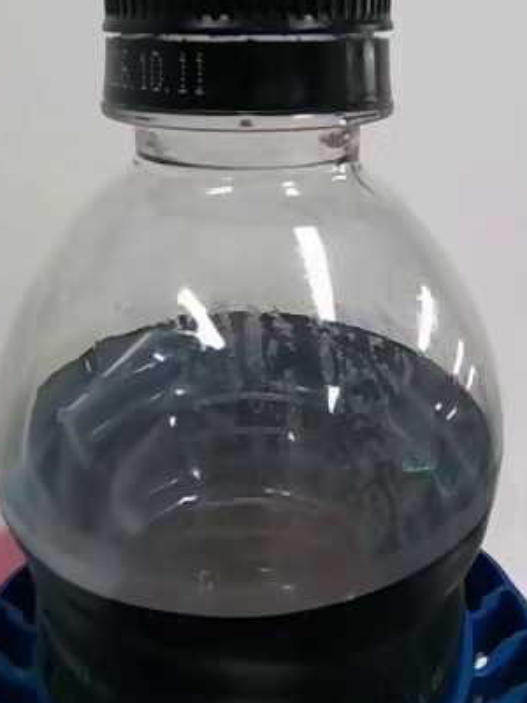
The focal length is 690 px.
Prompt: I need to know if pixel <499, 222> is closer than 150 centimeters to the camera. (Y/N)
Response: Y

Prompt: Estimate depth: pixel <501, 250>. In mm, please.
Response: 684 millimeters, roughly.

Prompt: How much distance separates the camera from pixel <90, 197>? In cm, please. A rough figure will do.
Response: 46 centimeters.

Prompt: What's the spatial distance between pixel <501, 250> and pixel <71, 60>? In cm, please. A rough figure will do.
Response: It's about 45 centimeters.

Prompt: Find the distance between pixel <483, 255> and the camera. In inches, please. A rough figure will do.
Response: The depth is 27 inches.

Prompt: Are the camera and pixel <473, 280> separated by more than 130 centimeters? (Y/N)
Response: N

